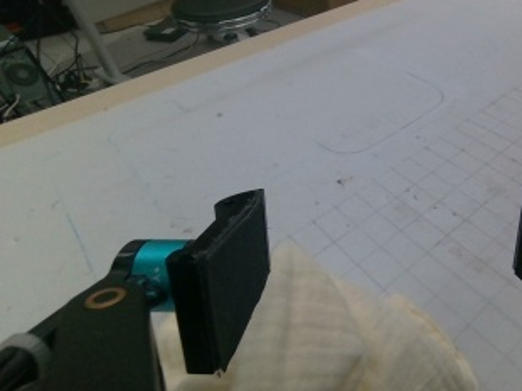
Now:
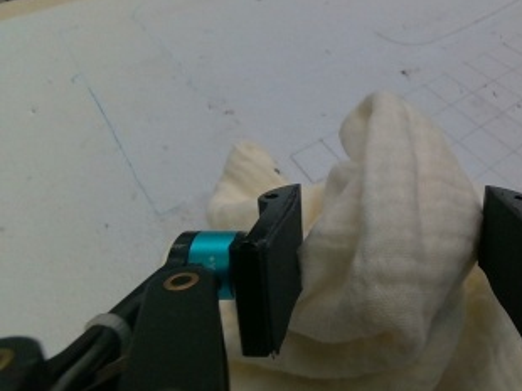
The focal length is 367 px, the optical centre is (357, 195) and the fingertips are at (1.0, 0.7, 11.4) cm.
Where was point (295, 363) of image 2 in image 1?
out of view
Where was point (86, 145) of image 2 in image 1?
[61, 272]
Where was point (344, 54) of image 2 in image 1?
[289, 167]
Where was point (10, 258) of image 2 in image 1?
out of view
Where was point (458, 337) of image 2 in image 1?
out of view
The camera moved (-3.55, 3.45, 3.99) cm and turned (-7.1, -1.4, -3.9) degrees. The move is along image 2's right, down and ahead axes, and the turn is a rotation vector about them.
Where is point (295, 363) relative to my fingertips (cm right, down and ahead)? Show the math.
In image 1: out of view, so can't triangulate
Estimated depth ~ 10.6 cm
Right of the camera = (x - centre x) * depth / focal length = (295 - 357) * 10.6 / 367 = -1.8 cm
Down from the camera = (y - centre y) * depth / focal length = (363 - 195) * 10.6 / 367 = 4.9 cm
Offset = (right, down, depth) - fingertips = (-1.8, 4.9, 10.6) - (1.0, 0.7, 11.4) = (-2.8, 4.2, -0.8) cm
Between the fingers? no
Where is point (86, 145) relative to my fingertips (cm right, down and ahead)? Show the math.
In image 1: (61, 272)
Lens distortion: small
With the camera's turn undone = (61, 272) rotated by (7.1, 1.4, 3.9) degrees = (77, 205)
Shift in y = 205 - 145 = 60 px
Pixels from centre = 205 - 195 = 10 px
Depth = (focal length * move down - pixels from centre * move ahead) / shift = (367 * 3.45 - 10 * 3.99) / 60 = (1266.15 - 39.9) / 60 = 1226.25 / 60 = 20.4 cm
Right of the camera ~ -15.2 cm
Down from the camera ~ -2.8 cm
Offset = (right, down, depth) - fingertips = (-15.2, -2.8, 20.4) - (1.0, 0.7, 11.4) = (-16.2, -3.5, 9.0) cm
Between the fingers? no
